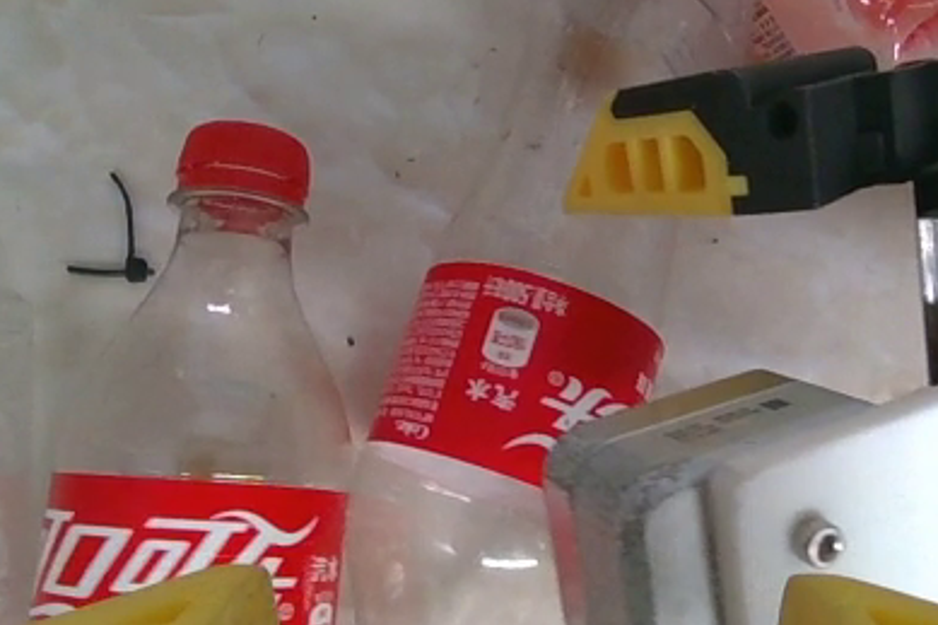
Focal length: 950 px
Would shifting the gripper to the right, as the camera sees it, shrink its sideways misalignment with the red cap at 230,155? no
If this photo were flipped vertically, would the red cap at 230,155 appear on the right or left side of the gripper? left
